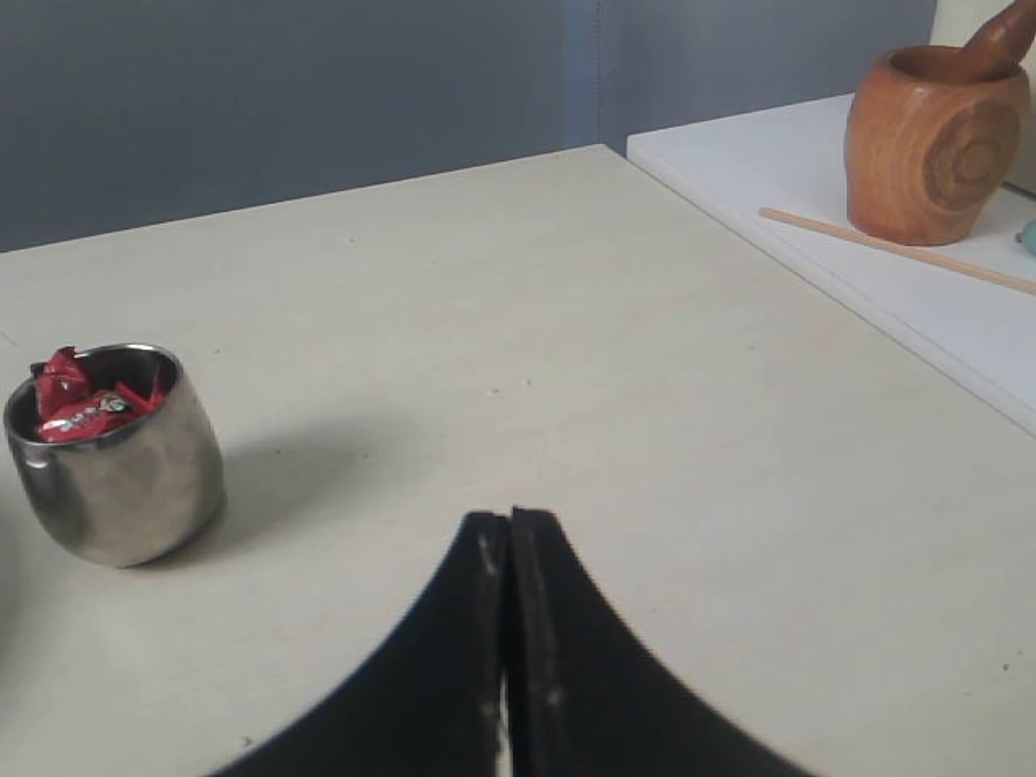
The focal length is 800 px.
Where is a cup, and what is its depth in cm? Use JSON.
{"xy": [120, 497], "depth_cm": 31.4}
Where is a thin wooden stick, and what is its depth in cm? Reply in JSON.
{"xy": [918, 254], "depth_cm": 50.5}
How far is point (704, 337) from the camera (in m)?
0.468
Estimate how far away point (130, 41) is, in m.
0.735
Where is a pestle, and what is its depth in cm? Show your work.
Position in the image: (1001, 41)
Endpoints: (977, 30), (1014, 67)
Apparent size = sqrt((1014 - 977)**2 + (67 - 30)**2) = 52 px
True size ~ 3.0 cm
Depth = focal length * true size / apparent size = 800 * 3.0 / 52 = 46.2 cm
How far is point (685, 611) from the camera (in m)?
0.315
